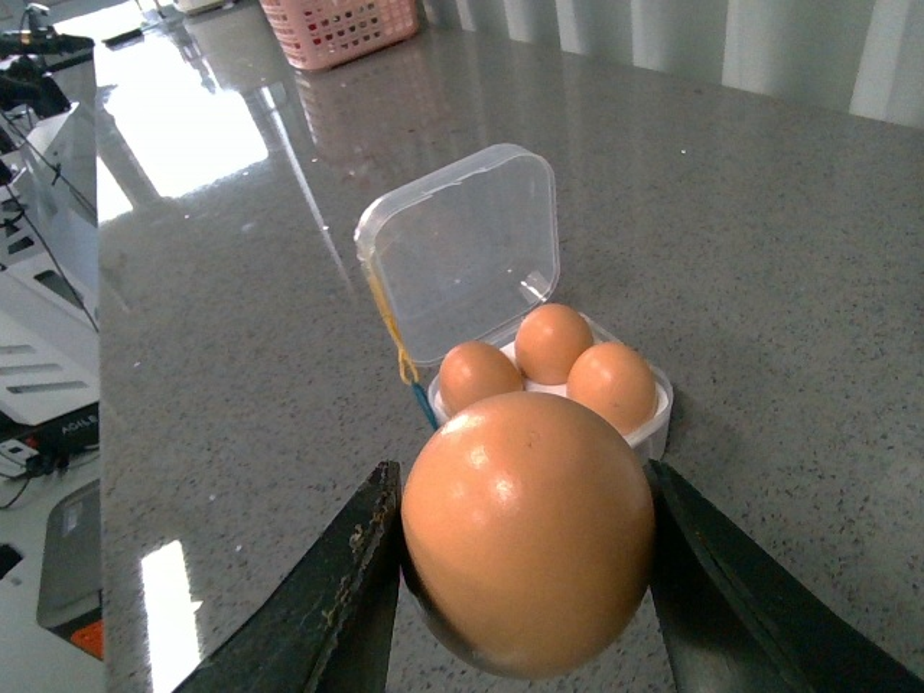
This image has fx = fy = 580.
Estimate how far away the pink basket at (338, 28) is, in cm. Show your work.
Actual size ≈ 24.4 cm
Opposite edges: (276, 35), (413, 35)
Size in pixels = 413 - 276 = 137 px
Distance from the camera = focal length · actual size / size in pixels = 580 · 24.4 / 137 = 103.3 cm
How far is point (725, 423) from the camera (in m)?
0.29
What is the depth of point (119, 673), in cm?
26.3
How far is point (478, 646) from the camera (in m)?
0.08
